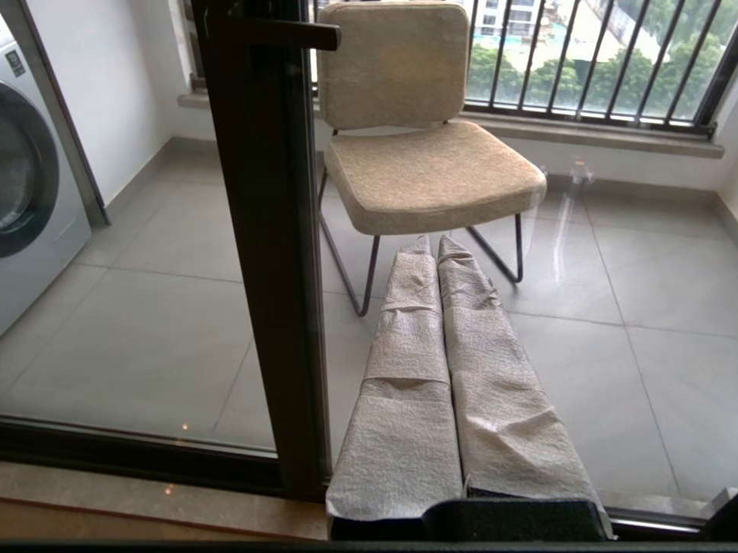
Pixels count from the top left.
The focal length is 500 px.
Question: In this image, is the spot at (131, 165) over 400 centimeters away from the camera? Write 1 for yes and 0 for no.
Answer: 0

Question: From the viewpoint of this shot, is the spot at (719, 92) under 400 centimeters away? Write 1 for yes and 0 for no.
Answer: 1

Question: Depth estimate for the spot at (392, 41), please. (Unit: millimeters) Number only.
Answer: 1640

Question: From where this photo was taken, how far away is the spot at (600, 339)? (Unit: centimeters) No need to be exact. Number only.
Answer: 156

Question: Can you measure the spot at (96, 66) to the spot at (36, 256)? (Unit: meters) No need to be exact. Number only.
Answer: 0.71

